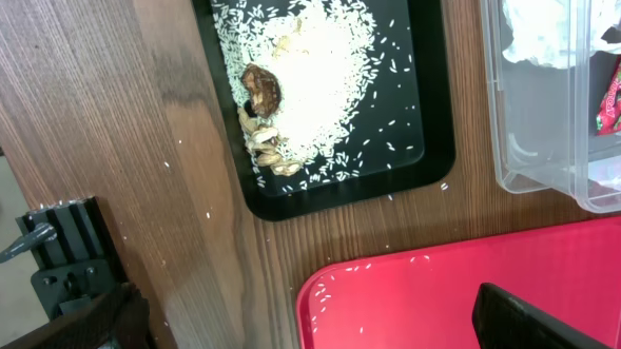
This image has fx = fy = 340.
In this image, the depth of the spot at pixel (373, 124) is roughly 32.9 cm.
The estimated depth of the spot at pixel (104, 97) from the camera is 30.1 cm.
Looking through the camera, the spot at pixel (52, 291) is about 30.5 cm away.
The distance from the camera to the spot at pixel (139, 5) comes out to 28.8 cm.
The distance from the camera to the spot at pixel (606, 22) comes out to 29.0 cm.
